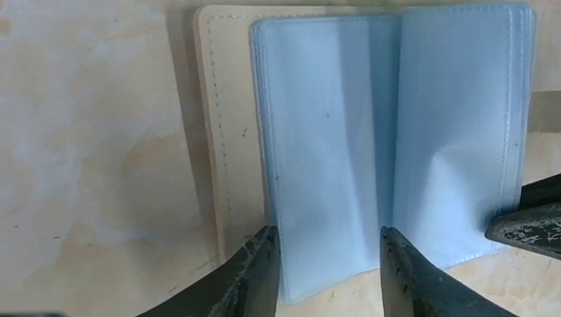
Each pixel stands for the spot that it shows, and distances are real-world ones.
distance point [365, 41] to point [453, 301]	10.1 centimetres
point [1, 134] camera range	11.9 centimetres
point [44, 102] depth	12.2 centimetres
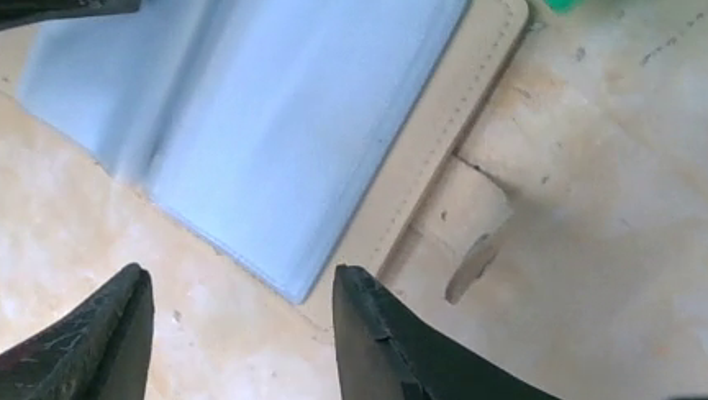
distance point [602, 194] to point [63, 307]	18.0 centimetres
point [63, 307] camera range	24.4 centimetres
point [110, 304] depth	11.3 centimetres
